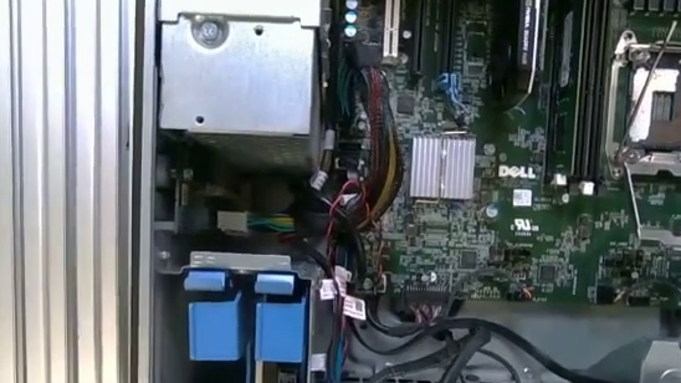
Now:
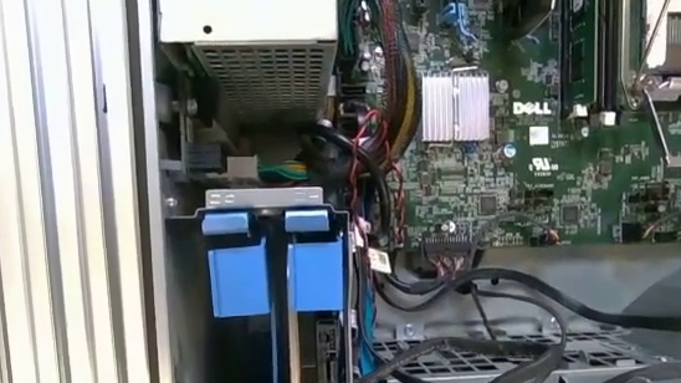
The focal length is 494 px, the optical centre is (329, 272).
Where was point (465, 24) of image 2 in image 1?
[457, 92]
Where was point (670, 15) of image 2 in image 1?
[656, 93]
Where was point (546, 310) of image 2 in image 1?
[518, 361]
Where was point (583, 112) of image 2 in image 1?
[562, 181]
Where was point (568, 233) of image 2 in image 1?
[544, 290]
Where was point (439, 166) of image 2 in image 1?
[425, 219]
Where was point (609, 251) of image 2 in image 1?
[586, 309]
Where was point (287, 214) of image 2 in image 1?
[259, 277]
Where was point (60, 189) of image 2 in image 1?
[81, 215]
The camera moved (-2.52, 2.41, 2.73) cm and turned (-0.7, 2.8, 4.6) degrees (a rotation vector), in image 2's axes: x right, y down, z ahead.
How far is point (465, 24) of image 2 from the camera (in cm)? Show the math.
Same point in image 1: (457, 92)
Lens distortion: small
Corrected for the turn = (457, 92) rotated by (0.7, -2.8, -4.6) degrees = (417, 78)
Disparity in y = 78 - 24 = 54 px
Pixels from centre = 78 - 272 = -194 px
Depth = (focal length * move down - pixels from centre * move ahead) / disparity = (494 * 2.41 - (-194) * 2.73) / 54 = (1190.54 - (-529.62)) / 54 = 1720.16 / 54 = 31.9 cm
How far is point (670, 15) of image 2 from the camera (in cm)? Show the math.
Same point in image 1: (656, 93)
Lens distortion: small
Corrected for the turn = (656, 93) rotated by (0.7, -2.8, -4.6) degrees = (609, 67)
Disparity in x = 609 - 670 = -61 px
Pixels from centre = 609 - 329 = 280 px
Depth = (focal length * move right - pixels from centre * move ahead) / disparity = (494 * (-2.52) - 280 * 2.73) / (-61) = (-1244.88 - 764.4) / (-61) = -2009.28 / (-61) = 32.9 cm
